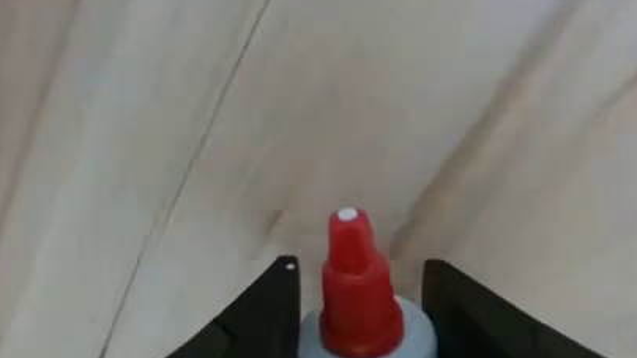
1. Could you estimate how far the bare wood table at (48, 114) is from the camera? No need to be exact.
The depth is 10 centimeters.
2. Could you check which is nearer to the camera, the little bottle at (357, 346) or the spot at (547, 289)?
Pretty sure it's the little bottle at (357, 346).
3. Tell me how far into the scene the spot at (68, 128) sits, measured from the camera. No need to be exact.
Approximately 11 centimeters.
4. I want to know how far the spot at (399, 268) is from the camera. No need to be exact.
Close to 12 centimeters.
